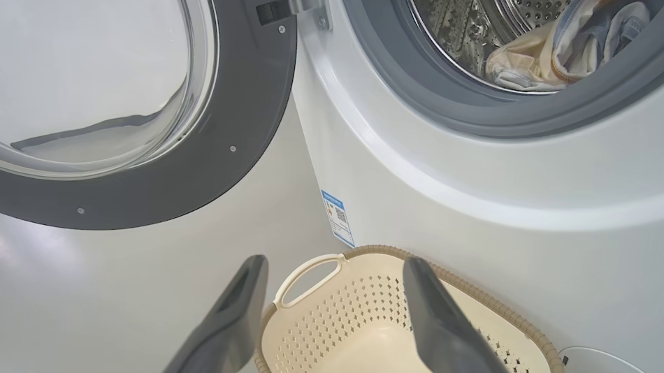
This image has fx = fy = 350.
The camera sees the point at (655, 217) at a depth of 8.8 inches.
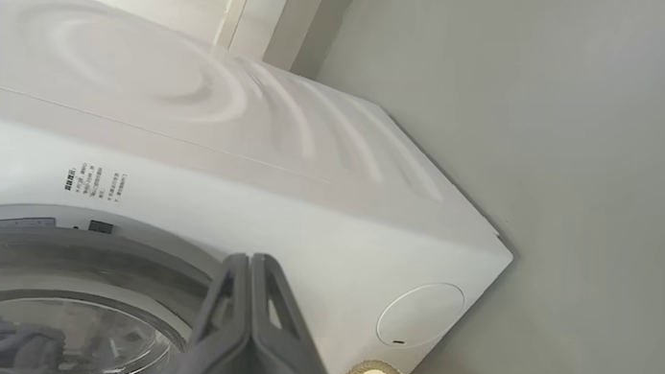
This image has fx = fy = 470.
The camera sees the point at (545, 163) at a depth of 24.3 inches.
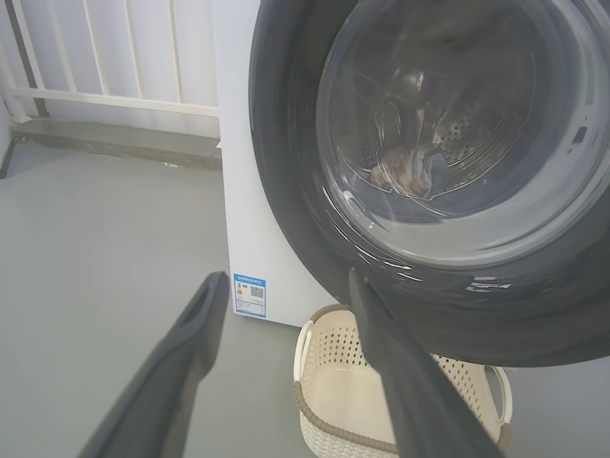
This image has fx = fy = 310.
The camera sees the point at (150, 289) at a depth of 29.6 inches.
